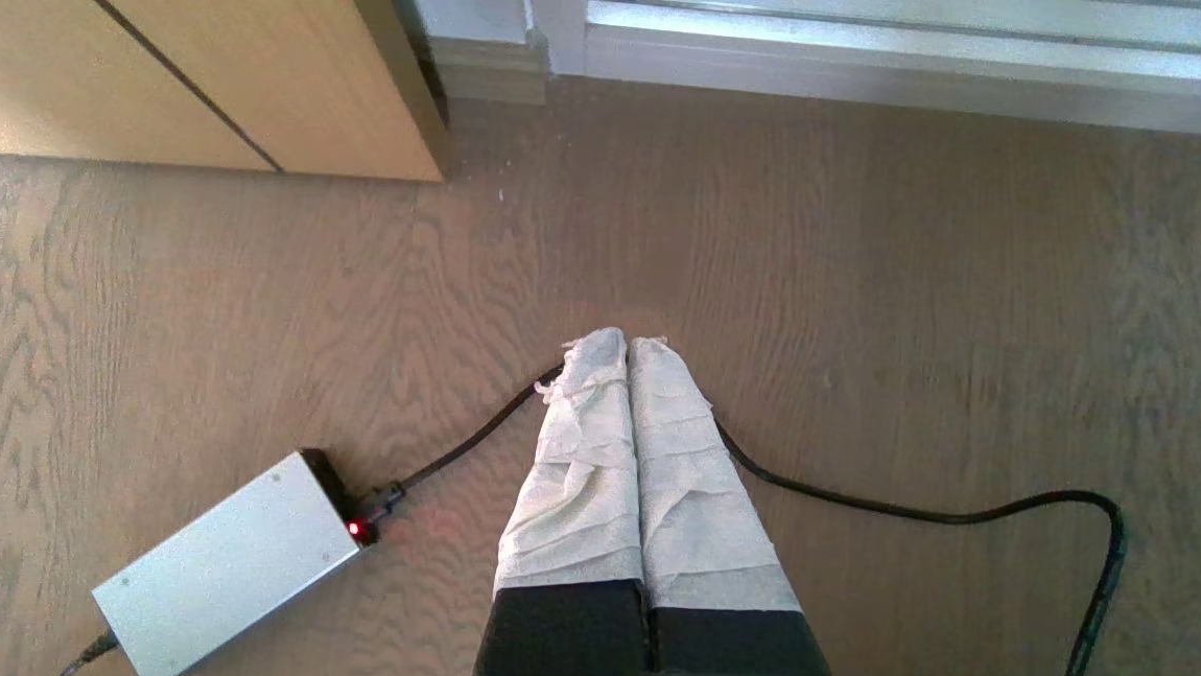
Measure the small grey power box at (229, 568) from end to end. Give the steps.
True size: about 22.0 cm
Endpoints: (120, 641), (343, 492)
Size in the image = sqrt((343 - 120)^2 + (641 - 492)^2) = 268 px
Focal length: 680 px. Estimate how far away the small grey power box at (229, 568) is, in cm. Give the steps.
Depth = focal length * true size / size in the image = 680 * 22.0 / 268 = 55.8 cm
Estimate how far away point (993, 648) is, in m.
0.59
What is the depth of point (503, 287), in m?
0.64
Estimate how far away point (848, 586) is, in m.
0.60
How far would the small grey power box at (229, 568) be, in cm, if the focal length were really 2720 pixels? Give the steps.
Depth = focal length * true size / size in the image = 2720 * 22.0 / 268 = 223.3 cm
